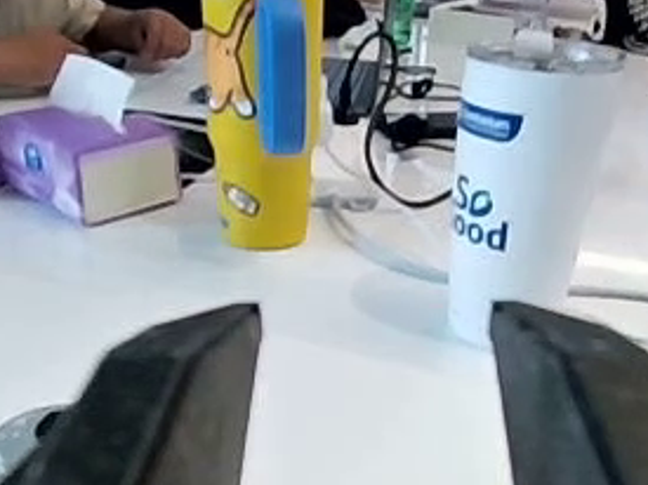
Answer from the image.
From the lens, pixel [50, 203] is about 23.4 inches away.
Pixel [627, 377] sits 2.7 inches from the camera.
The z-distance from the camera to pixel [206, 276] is 19.7 inches.
